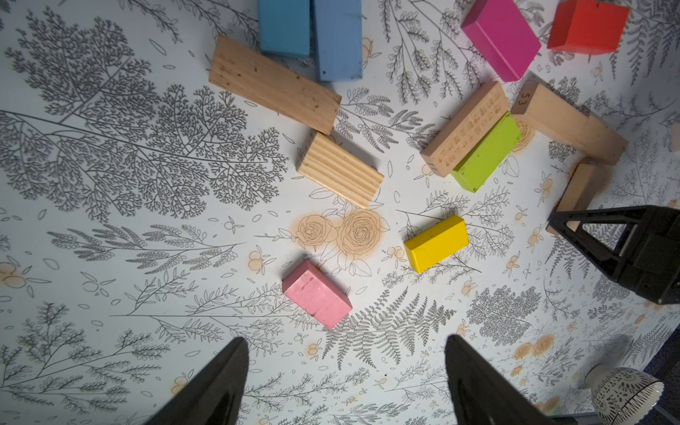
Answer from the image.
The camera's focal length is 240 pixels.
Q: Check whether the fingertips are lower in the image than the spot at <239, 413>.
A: No.
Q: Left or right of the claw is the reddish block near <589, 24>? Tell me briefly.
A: I'm going with right.
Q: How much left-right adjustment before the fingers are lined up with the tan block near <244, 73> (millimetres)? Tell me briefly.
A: 56 mm left, approximately.
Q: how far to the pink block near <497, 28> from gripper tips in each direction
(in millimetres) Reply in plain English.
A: 108 mm right, 120 mm up and 142 mm forward in the hand's frame.
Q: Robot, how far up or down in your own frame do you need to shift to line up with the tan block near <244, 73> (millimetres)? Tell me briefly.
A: Go 92 mm up.
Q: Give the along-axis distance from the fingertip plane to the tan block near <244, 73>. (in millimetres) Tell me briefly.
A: I'd say 92 mm.
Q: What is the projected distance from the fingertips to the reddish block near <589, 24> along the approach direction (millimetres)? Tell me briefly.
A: I'd say 166 mm.
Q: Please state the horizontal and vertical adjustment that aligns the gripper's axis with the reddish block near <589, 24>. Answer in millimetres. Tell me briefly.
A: It's 192 mm right and 126 mm up.
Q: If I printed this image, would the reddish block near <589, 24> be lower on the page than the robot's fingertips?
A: No.
